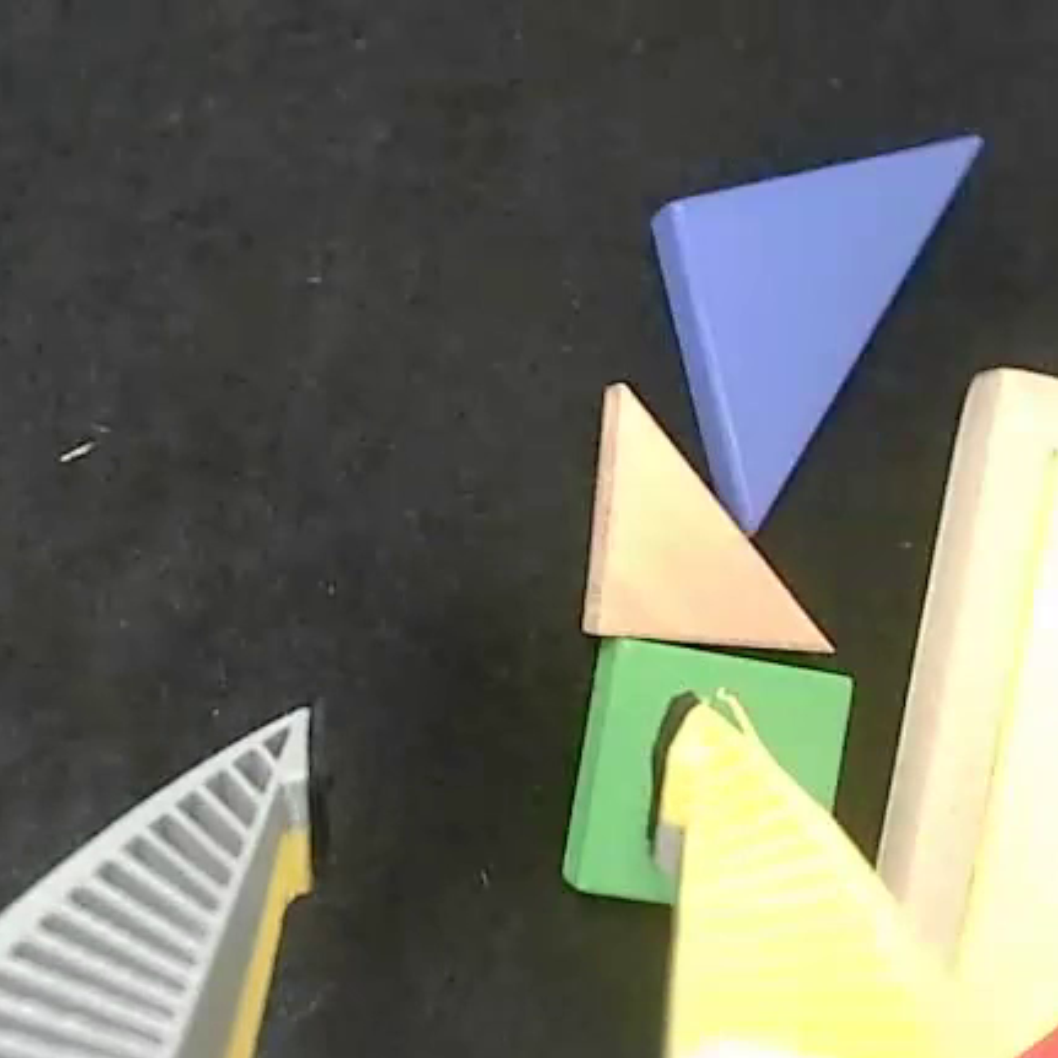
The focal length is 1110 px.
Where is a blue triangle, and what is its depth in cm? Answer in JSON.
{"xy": [784, 268], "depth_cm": 15.4}
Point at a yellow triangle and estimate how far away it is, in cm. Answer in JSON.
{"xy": [676, 570], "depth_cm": 15.5}
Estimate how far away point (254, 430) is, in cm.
15.4
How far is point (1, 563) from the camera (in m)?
0.151
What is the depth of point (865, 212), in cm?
15.4
